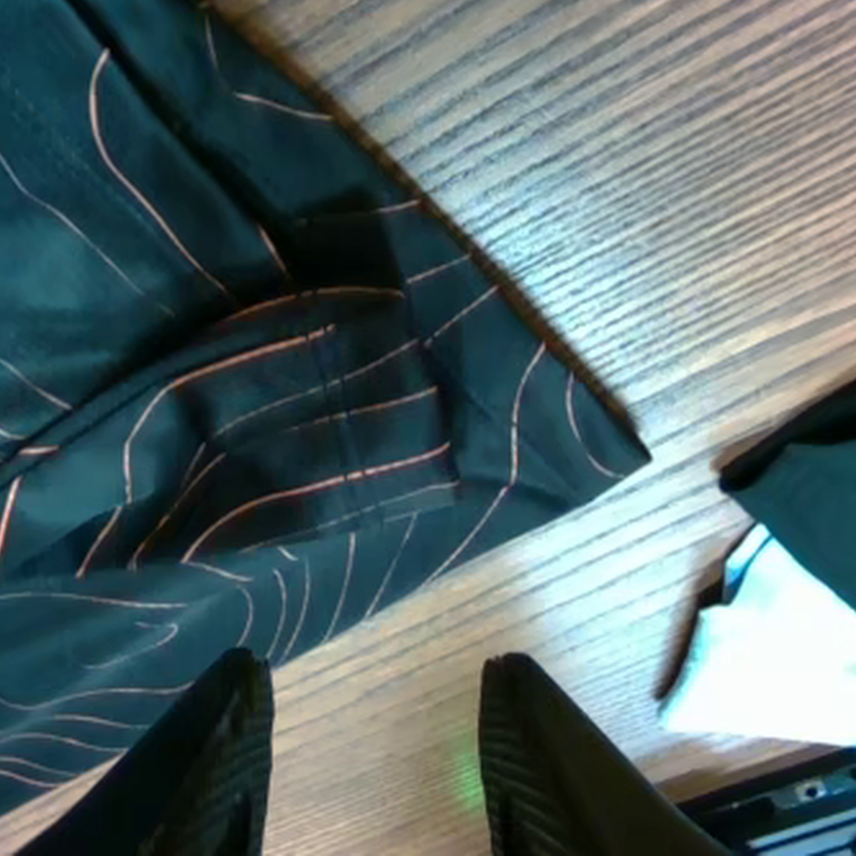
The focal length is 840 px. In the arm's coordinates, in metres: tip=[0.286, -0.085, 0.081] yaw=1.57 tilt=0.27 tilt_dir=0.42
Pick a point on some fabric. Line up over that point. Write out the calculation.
Fabric: pixel (57, 389)
Where the gripper would land: (328, 312)
Gap right in the image ≈ -0.054 m
Gap up in the image ≈ -0.015 m
Image right, in the arm's axes = (cos(yaw), sin(yaw)) = (cos(1.57), sin(1.57)) = (0.001, 1.000)
Image up, in the arm's axes = (-sin(yaw), cos(yaw)) = (-1.000, 0.001)
Move = gap right × image right + gap up × image up = -0.054 × (0.001, 1.000) + (-0.015) × (-1.000, 0.001) = (0.015, -0.054) m
Goal = tip + move = (0.286, -0.085) + (0.015, -0.054) = (0.301, -0.139) m
Distance to move = √(0.015² + (-0.054)²) = 0.056 m
Lined up already (within 0.02 m)? 0.056 ≥ 0.02, so no
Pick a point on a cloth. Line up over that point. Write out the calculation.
Cloth: pixel (782, 646)
Where the gripper would land: (328, 312)
Gap right in the image ≈ 0.127 m
Gap up in the image ≈ -0.122 m
Image right, in the arm's axes = (cos(yaw), sin(yaw)) = (cos(1.57), sin(1.57)) = (0.001, 1.000)
Image up, in the arm's axes = (-sin(yaw), cos(yaw)) = (-1.000, 0.001)
Move = gap right × image right + gap up × image up = 0.127 × (0.001, 1.000) + (-0.122) × (-1.000, 0.001) = (0.122, 0.127) m
Goal = tip + move = (0.286, -0.085) + (0.122, 0.127) = (0.408, 0.042) m
Distance to move = √(0.122² + 0.127²) = 0.176 m
Lined up already (within 0.02 m)? 0.176 ≥ 0.02, so no
